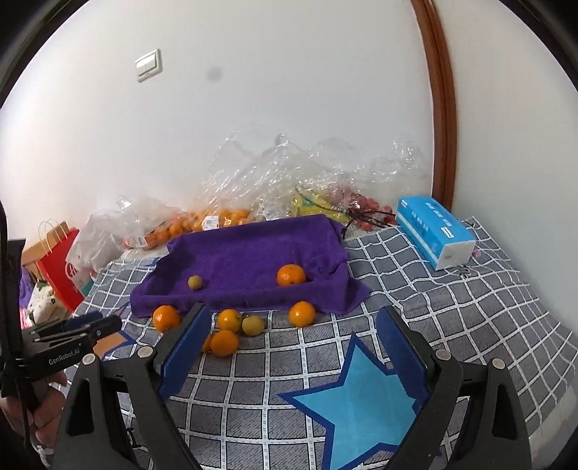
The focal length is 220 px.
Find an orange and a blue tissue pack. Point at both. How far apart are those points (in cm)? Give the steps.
Orange: at (290, 275), depth ≈ 31.6 cm
Blue tissue pack: at (435, 231), depth ≈ 30.2 cm
Gap across the image ≈ 23.9 cm
Depth gap = 31.6 − 30.2 = 1.4 cm
Total distance = √(gap across the image² + depth gap²) = √(23.9² + 1.4²) = 23.9 cm
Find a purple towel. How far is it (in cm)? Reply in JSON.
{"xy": [245, 260], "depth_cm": 41.3}
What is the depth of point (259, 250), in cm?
43.6
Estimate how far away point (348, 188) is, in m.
0.454
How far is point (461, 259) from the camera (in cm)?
30.2
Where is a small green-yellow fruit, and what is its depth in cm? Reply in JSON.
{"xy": [195, 282], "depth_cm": 34.8}
